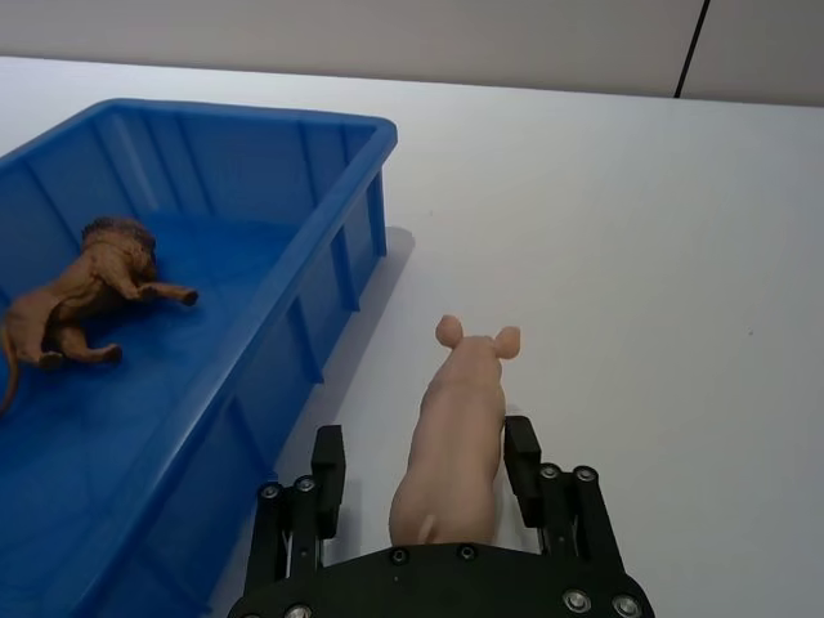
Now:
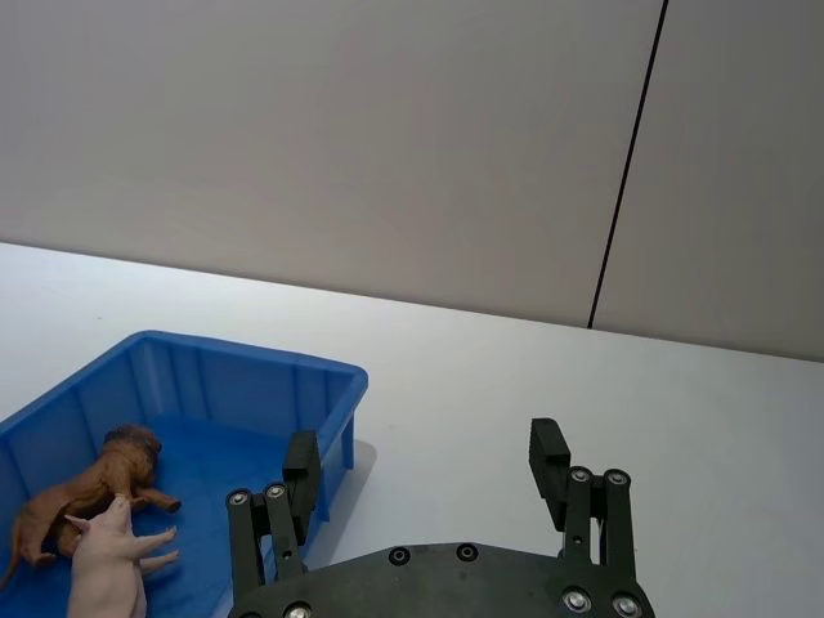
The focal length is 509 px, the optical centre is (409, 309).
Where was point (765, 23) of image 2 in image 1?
out of view
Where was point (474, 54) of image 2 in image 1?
out of view
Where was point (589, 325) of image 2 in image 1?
[675, 94]
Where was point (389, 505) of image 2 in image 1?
[432, 293]
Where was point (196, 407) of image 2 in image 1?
[193, 197]
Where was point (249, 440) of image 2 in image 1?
[260, 232]
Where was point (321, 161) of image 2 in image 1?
out of view
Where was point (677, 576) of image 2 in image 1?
[803, 359]
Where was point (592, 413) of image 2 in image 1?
[683, 189]
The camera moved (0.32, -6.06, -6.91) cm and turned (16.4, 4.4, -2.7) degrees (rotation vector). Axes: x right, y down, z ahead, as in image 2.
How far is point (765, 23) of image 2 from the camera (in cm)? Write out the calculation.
Same point in image 1: out of view, so can't triangulate
Depth ≈ 40.3 cm
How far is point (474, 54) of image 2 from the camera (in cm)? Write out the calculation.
Same point in image 1: out of view, so can't triangulate
Depth ≈ 46.6 cm
